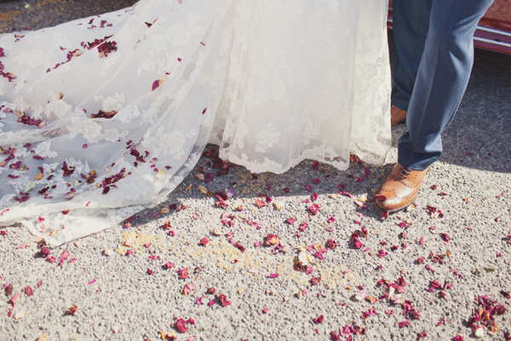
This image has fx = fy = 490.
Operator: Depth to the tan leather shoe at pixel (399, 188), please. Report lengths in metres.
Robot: 1.32 m
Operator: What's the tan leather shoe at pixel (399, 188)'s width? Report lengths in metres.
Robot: 0.10 m
